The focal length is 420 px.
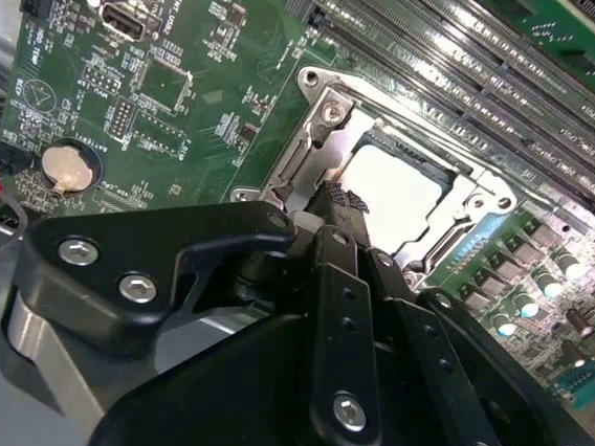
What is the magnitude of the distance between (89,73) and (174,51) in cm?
3.4

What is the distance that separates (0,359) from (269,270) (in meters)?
0.059

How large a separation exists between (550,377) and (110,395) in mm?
236

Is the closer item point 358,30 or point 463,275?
point 358,30

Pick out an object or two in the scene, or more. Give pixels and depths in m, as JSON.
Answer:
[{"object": "cpu cover", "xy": [466, 183], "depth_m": 0.161}]

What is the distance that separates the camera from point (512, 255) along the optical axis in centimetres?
18.2

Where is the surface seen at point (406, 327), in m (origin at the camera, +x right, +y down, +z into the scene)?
(0.024, 0.023, 0.091)

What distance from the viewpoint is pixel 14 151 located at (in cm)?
16.7

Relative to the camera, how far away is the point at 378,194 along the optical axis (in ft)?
0.532

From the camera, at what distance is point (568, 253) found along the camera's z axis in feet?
0.591

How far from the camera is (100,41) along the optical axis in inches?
5.86

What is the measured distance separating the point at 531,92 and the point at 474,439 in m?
0.126

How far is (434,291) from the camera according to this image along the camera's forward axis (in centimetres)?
12.0

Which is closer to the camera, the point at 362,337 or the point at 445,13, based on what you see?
the point at 362,337

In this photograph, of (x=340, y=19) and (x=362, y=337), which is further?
(x=340, y=19)

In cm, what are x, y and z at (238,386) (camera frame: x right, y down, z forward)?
(-0.9, 2.6, 6.6)

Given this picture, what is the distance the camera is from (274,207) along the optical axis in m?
0.117

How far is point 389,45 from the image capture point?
0.466ft
